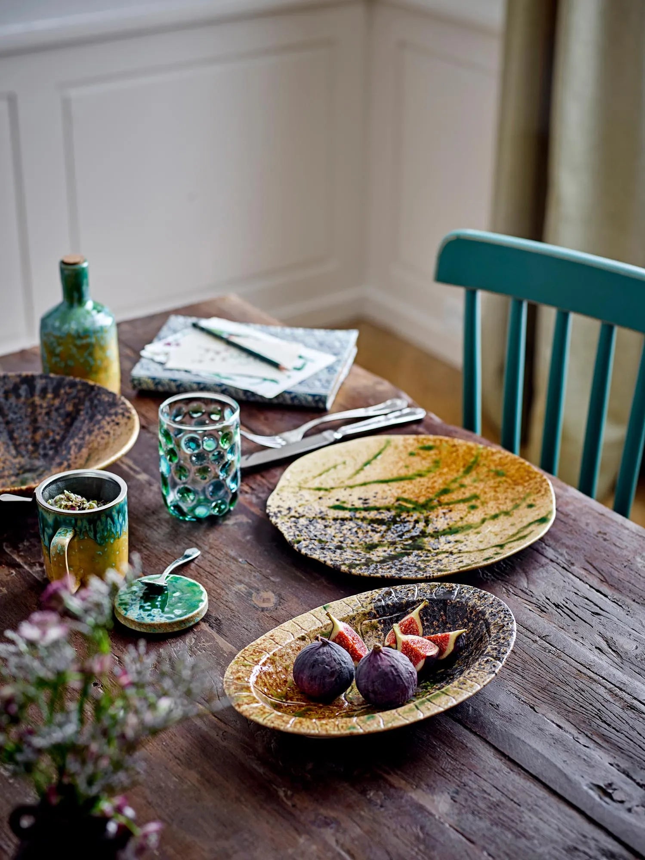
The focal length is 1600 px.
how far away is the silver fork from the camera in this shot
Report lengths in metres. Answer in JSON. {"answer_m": 1.59}
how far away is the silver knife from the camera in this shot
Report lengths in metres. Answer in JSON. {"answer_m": 1.56}
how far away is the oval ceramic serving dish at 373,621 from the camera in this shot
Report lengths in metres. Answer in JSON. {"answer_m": 1.30}
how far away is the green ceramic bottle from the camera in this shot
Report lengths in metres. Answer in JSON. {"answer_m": 1.57}
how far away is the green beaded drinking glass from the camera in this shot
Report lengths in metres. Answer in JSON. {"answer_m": 1.42}
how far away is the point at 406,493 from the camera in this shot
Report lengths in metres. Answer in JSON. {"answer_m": 1.49}
